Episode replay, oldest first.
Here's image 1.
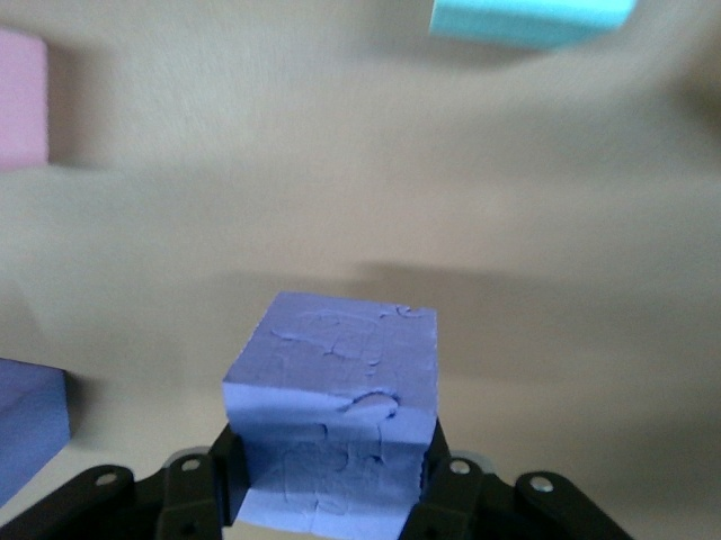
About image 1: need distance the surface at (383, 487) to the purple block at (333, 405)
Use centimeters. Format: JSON {"value_cm": 3}
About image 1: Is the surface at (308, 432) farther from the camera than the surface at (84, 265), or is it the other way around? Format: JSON {"value": "surface at (84, 265)"}
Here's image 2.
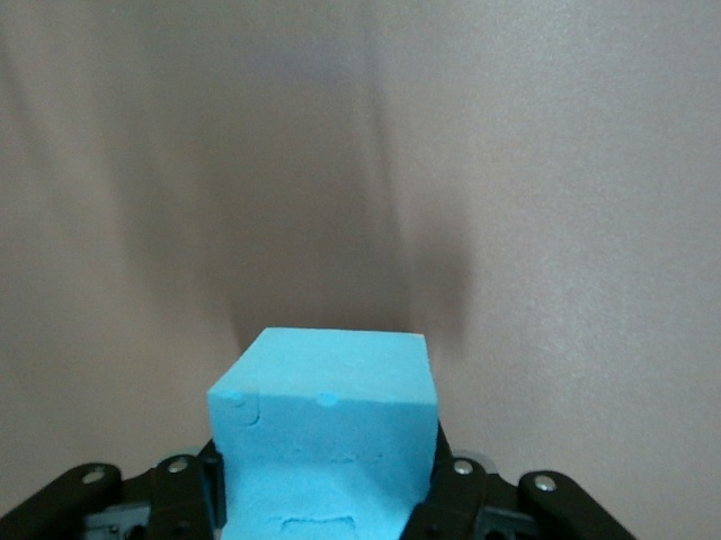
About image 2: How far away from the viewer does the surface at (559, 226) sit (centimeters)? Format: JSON {"value_cm": 16}
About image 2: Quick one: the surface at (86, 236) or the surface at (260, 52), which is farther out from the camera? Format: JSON {"value": "surface at (86, 236)"}
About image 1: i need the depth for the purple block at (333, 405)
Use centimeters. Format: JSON {"value_cm": 12}
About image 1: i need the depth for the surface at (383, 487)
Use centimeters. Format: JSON {"value_cm": 13}
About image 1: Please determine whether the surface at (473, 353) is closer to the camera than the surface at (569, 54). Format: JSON {"value": false}
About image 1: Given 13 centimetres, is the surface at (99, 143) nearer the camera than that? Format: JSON {"value": false}
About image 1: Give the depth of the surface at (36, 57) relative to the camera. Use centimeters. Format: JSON {"value_cm": 20}
